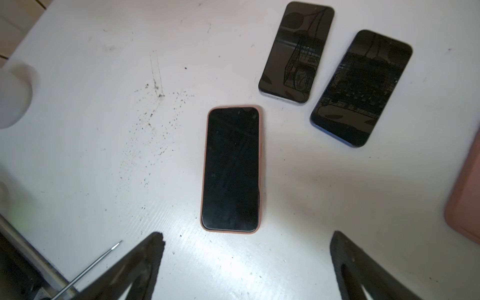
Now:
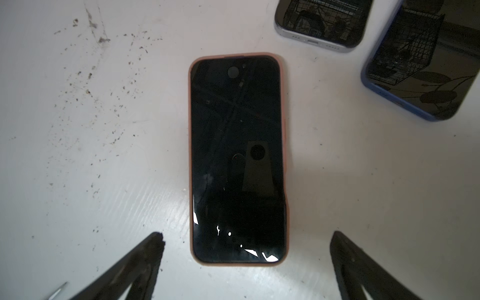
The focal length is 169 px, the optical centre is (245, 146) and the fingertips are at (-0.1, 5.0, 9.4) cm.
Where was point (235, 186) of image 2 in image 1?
[229, 181]
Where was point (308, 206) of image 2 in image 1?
[275, 198]
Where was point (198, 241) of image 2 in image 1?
[205, 215]
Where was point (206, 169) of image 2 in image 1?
[213, 171]
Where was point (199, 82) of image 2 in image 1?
[213, 120]
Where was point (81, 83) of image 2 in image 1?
[145, 119]
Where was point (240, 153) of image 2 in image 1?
[234, 161]
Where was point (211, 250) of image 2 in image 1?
[213, 221]
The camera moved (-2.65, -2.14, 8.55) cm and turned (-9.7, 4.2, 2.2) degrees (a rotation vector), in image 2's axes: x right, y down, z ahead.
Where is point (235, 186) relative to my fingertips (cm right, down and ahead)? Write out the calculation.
Match in image 1: (229, 181)
Lens distortion: small
With the camera's turn undone = (229, 181) rotated by (9.7, -4.2, -2.2) degrees = (218, 153)
Shift in y = 153 - 186 = -33 px
Pixels from centre = 153 - 146 = 7 px
Depth = (focal length * move down - pixels from centre * move ahead) / shift = (169 * (-2.14) - 7 * 8.55) / (-33) = (-361.66 - 59.85) / (-33) = -421.51 / (-33) = 12.8 cm
Right of the camera = (x - centre x) * depth / focal length = (235 - 245) * 12.8 / 169 = -0.8 cm
Down from the camera = (y - centre y) * depth / focal length = (186 - 146) * 12.8 / 169 = 3.0 cm
Offset = (right, down, depth) - fingertips = (-0.8, 3.0, 12.8) - (-0.1, 5.0, 9.4) = (-0.7, -2.0, 3.4) cm
Would closing now pinch that exact spot? no
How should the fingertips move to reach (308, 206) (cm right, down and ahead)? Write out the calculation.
Match in image 1: (275, 198)
Lens distortion: small
With the camera's turn undone = (275, 198) rotated by (9.7, -4.2, -2.2) degrees = (263, 167)
Shift in x = 263 - 308 = -45 px
Pixels from centre = 263 - 245 = 18 px
Depth = (focal length * move right - pixels from centre * move ahead) / shift = (169 * (-2.65) - 18 * 8.55) / (-45) = (-447.85 - 153.9) / (-45) = -601.75 / (-45) = 13.4 cm
Right of the camera: about 5.0 cm
Down from the camera: about 4.5 cm
Offset = (right, down, depth) - fingertips = (5.0, 4.5, 13.4) - (-0.1, 5.0, 9.4) = (5.1, -0.5, 4.0) cm
Would closing now pinch that exact spot? no
